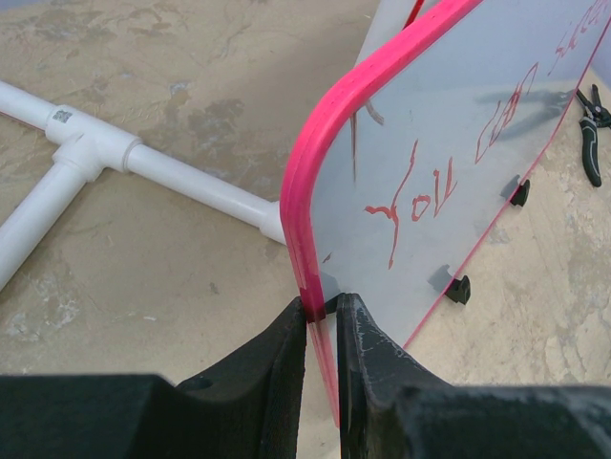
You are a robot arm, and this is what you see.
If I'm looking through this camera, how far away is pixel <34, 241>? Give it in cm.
Around 33.0 centimetres.
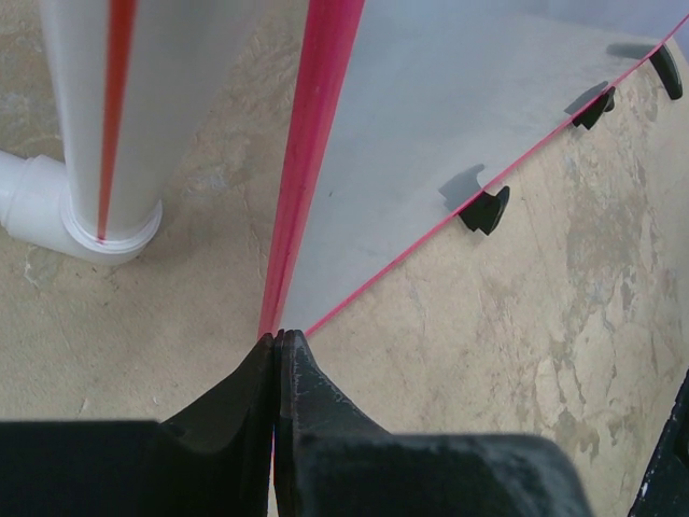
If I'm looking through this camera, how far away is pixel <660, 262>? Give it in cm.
Around 41.2 centimetres.
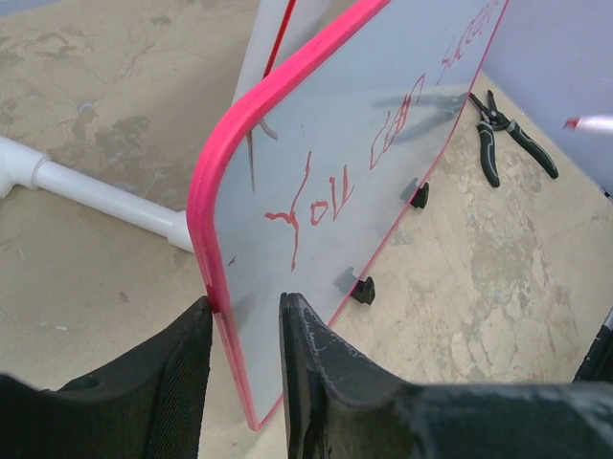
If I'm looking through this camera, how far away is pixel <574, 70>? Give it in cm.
Around 64.0 centimetres.
